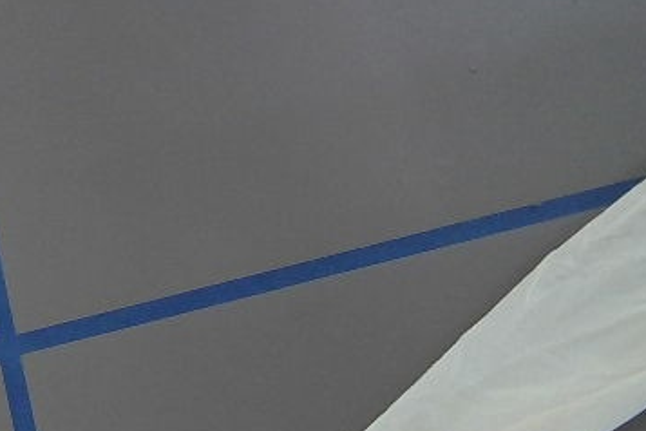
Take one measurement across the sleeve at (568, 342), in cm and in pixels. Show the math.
Physical span ≈ 7.8 cm
Endpoints: (519, 284), (631, 417)
Span in the image = √((631 - 519)² + (417 - 284)²) = 174 px
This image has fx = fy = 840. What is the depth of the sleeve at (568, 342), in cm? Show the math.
Distance = focal length × physical span / span in the image = 840 × 7.8 / 174 = 37.7 cm
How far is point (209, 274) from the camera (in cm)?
40.6
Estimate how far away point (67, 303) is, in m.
0.40
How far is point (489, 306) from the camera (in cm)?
40.6
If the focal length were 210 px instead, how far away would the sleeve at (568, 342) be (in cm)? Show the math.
Distance = focal length × physical span / span in the image = 210 × 7.8 / 174 = 9.4 cm
